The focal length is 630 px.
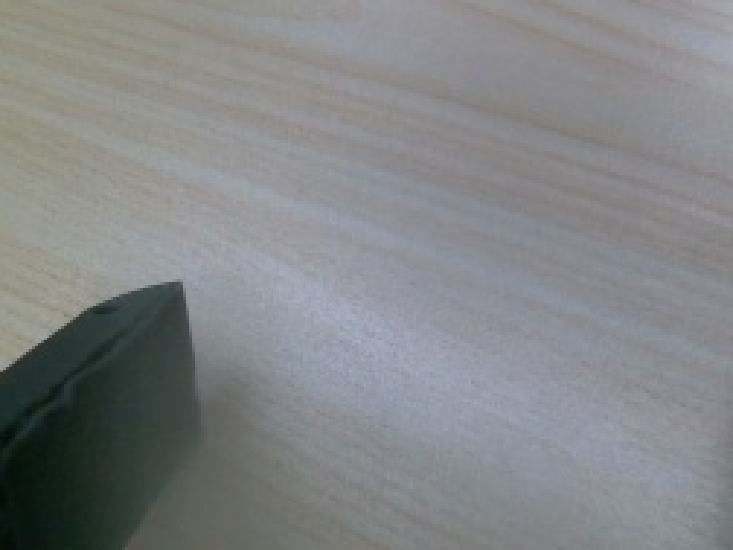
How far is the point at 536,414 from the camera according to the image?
0.097m

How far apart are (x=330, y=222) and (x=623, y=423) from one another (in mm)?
60

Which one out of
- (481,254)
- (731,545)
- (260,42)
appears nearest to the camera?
(731,545)

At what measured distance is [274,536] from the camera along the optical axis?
9.6 centimetres

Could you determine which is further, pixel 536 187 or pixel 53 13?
pixel 53 13

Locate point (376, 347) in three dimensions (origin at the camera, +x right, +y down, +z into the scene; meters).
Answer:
(0.002, 0.012, 0.105)

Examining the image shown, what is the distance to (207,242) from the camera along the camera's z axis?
117mm

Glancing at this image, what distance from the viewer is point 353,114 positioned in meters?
0.124

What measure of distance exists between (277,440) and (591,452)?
49 mm

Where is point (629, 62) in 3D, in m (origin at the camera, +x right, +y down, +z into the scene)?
(0.053, -0.043, 0.121)

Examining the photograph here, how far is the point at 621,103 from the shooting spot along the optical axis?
0.385 feet

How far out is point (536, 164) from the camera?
0.114 m

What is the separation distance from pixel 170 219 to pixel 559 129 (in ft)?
0.244

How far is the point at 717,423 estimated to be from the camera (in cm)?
9.2

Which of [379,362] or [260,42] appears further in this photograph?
[260,42]

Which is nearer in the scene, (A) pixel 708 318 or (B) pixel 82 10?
(A) pixel 708 318

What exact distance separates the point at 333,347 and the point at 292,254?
19 millimetres

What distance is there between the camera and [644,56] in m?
0.121

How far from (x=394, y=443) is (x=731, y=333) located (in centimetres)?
5.8

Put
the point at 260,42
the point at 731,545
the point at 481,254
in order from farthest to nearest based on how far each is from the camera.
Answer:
1. the point at 260,42
2. the point at 481,254
3. the point at 731,545

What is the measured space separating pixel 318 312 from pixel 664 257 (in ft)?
0.197

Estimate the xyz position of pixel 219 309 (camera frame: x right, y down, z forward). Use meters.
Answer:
(-0.025, 0.006, 0.112)

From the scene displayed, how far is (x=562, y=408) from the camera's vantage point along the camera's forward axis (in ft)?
0.317
